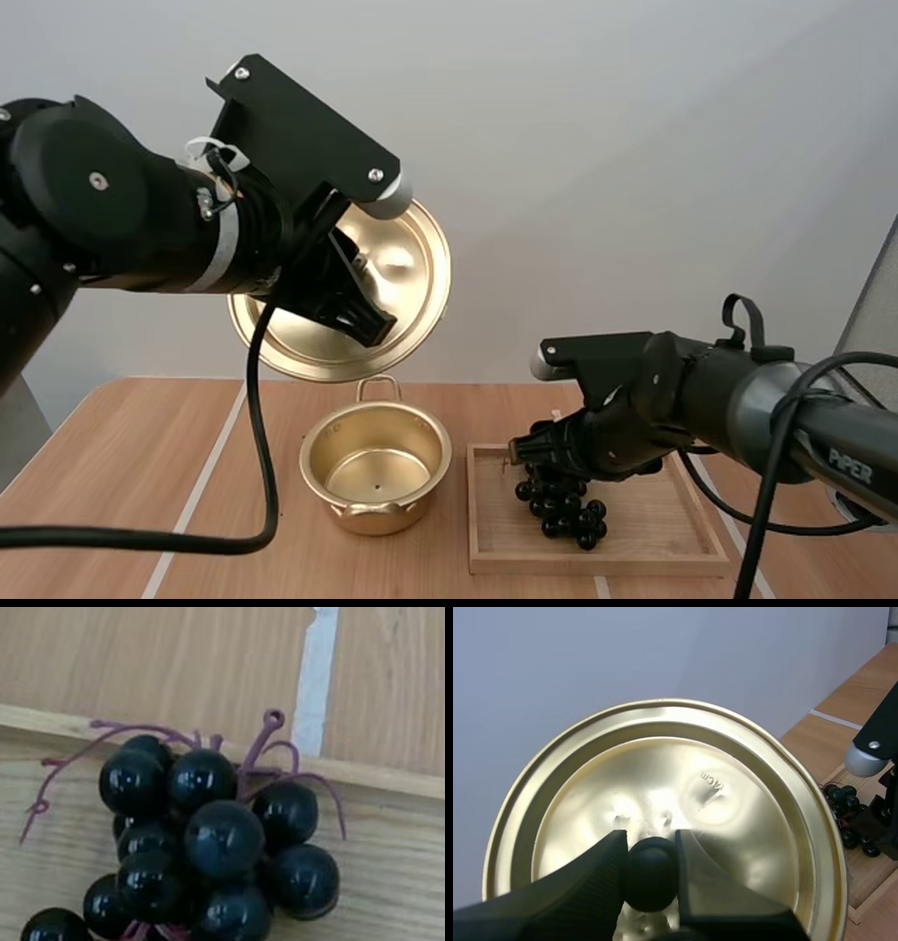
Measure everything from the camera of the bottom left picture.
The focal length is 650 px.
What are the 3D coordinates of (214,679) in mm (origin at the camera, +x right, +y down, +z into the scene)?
(-4, -38, 268)

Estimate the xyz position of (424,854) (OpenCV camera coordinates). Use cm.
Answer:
(7.1, 2.9, 22.9)

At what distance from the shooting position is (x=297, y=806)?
0.193 m

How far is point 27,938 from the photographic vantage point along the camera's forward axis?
0.186m

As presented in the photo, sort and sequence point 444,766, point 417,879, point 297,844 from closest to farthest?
point 297,844 < point 417,879 < point 444,766

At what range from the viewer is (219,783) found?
188mm

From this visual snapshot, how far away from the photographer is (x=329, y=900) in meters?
0.182

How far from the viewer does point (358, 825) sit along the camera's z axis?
23.3cm

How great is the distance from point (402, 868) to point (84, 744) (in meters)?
0.122

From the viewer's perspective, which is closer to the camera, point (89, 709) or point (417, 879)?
point (417, 879)

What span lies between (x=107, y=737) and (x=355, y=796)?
8.9cm

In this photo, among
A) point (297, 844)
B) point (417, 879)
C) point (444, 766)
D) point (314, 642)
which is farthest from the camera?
point (314, 642)

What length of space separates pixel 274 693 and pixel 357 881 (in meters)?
0.085

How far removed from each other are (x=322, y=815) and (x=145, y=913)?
3.48 inches

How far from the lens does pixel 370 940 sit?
0.217 metres

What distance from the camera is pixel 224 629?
10.92 inches

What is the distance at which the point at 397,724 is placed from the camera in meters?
0.260

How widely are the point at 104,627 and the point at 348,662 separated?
0.103m

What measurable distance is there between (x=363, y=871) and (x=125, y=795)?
0.090 metres

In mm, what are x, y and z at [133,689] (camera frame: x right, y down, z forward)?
(-36, -34, 266)

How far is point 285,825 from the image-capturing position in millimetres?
191

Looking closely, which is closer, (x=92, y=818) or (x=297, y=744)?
(x=92, y=818)

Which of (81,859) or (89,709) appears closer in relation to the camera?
(81,859)
